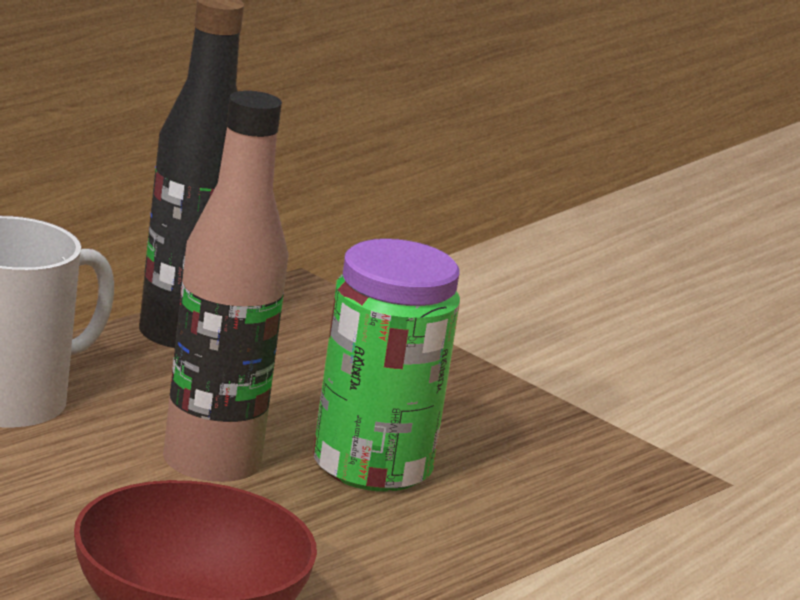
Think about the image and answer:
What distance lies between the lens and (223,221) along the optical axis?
1434 millimetres

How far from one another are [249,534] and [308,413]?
0.22m

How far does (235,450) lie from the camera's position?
4.865 ft

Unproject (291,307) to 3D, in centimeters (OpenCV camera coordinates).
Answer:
(-7.6, 0.5, 174.0)

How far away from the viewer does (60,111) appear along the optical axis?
12.951ft

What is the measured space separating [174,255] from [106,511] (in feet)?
1.00

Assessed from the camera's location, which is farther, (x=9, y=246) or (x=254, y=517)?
(x=9, y=246)

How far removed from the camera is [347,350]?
1.47 metres

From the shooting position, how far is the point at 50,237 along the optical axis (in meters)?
1.54

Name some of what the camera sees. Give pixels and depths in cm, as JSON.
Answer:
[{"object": "jar", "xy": [387, 365], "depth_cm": 146.5}]

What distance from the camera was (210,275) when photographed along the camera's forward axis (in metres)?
1.44

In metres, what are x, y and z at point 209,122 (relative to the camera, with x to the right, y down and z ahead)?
(-0.122, -0.114, 1.597)

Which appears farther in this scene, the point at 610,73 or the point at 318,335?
the point at 610,73

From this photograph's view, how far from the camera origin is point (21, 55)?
164.24 inches

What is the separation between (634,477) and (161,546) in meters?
0.34

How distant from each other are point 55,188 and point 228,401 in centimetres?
222.4

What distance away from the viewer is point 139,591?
1.27m

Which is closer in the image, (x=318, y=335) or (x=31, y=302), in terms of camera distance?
(x=31, y=302)
